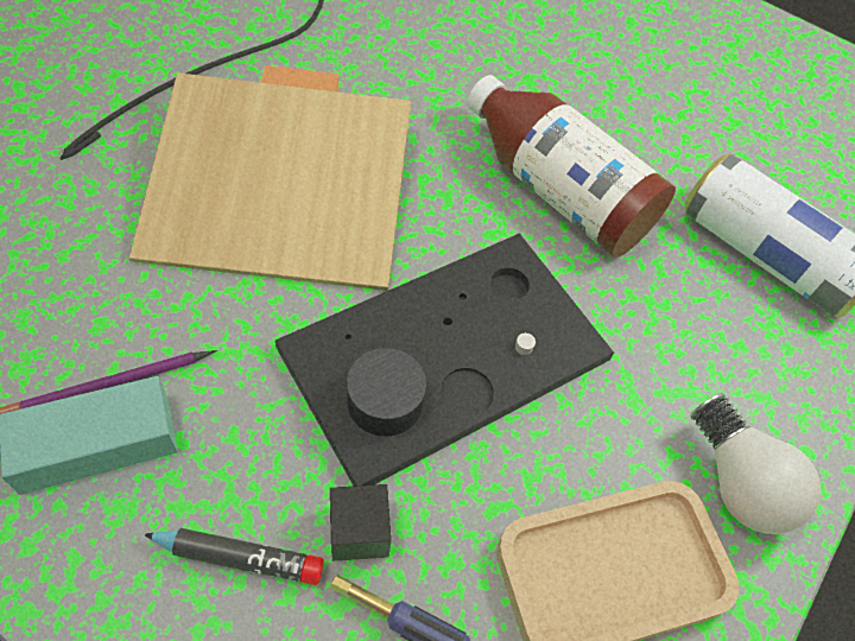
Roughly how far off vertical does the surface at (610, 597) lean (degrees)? 90 deg
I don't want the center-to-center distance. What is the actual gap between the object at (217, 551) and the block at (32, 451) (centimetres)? 4.5 centimetres
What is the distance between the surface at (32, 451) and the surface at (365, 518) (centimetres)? 18.6 centimetres
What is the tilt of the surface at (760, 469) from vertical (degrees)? 56 deg
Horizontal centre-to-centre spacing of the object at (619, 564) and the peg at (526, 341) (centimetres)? 14.7 centimetres
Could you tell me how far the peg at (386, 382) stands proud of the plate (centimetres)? 2.5 centimetres
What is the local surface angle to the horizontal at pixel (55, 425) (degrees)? 0 deg
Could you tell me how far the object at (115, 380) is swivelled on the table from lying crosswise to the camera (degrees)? 22 deg
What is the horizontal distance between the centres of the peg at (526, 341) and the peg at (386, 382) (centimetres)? 9.9 centimetres
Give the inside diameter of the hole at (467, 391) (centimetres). 3.3 centimetres
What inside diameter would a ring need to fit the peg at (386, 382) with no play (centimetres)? 4.7 centimetres
